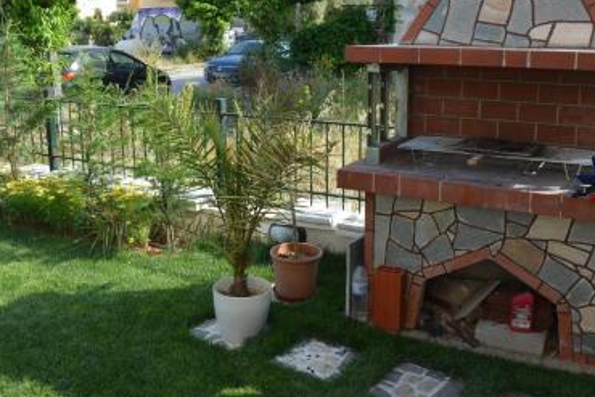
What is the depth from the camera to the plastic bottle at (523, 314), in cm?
453.9
